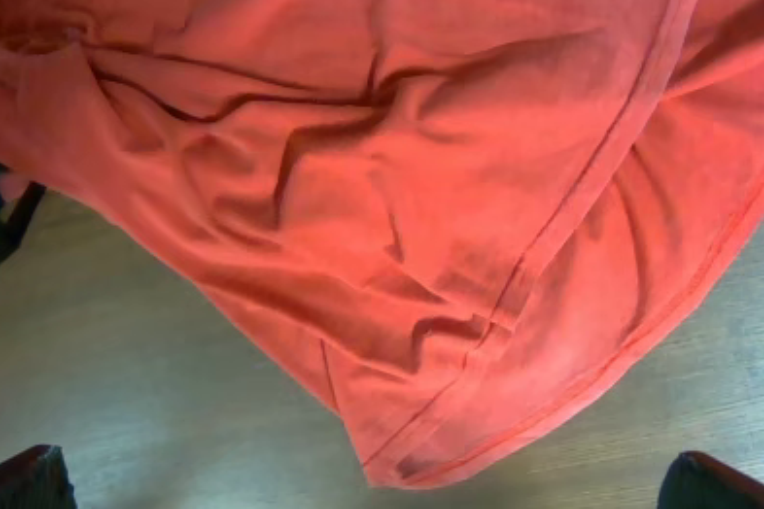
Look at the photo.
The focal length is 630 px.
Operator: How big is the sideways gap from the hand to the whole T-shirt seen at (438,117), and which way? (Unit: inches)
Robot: Right 1.5in.
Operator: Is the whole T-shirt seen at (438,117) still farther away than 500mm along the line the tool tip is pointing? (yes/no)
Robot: No.
